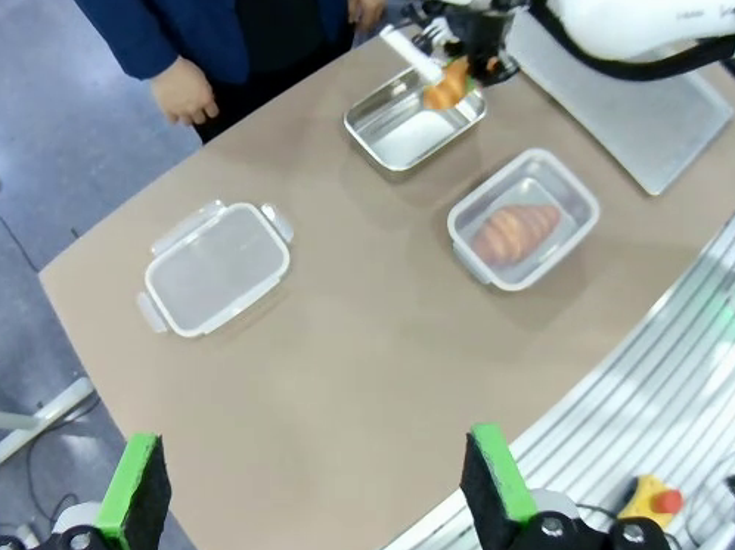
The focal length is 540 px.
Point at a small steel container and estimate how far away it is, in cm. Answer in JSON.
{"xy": [391, 124], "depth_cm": 75.8}
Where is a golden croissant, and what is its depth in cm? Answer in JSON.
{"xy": [515, 230], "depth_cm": 64.5}
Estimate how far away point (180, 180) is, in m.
0.77
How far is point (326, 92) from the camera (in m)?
0.79
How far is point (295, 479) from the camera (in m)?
0.63
